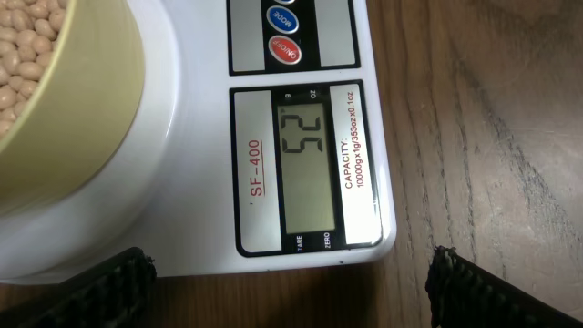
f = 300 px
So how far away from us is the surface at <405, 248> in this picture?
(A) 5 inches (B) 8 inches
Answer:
(A)
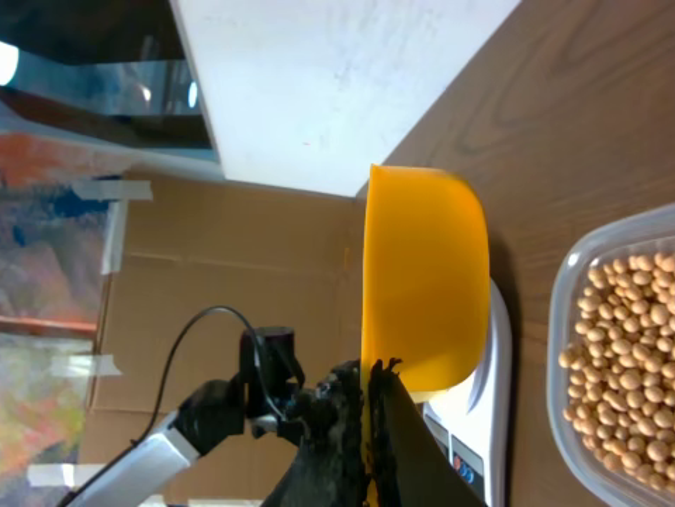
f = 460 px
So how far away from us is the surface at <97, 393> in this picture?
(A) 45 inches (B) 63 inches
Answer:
(A)
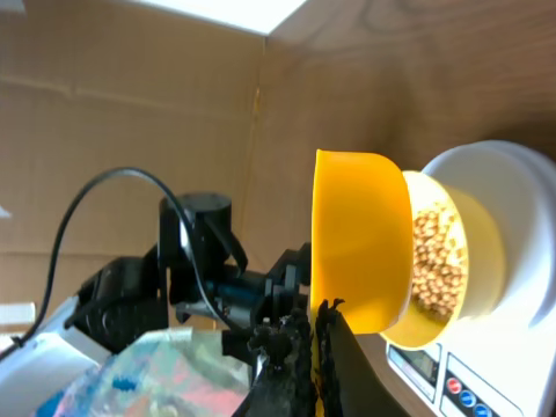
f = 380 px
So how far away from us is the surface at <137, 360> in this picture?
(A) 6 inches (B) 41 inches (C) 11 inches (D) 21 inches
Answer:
(B)
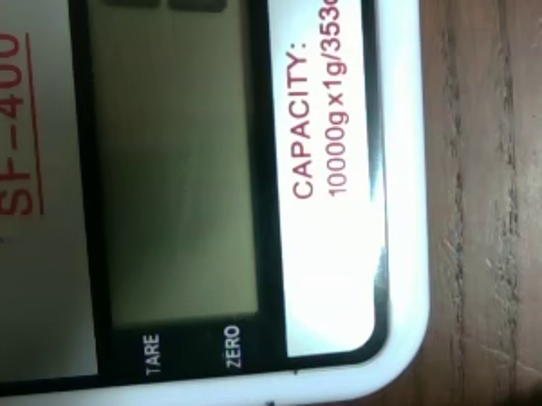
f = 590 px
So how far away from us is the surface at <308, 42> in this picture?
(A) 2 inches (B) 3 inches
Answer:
(B)
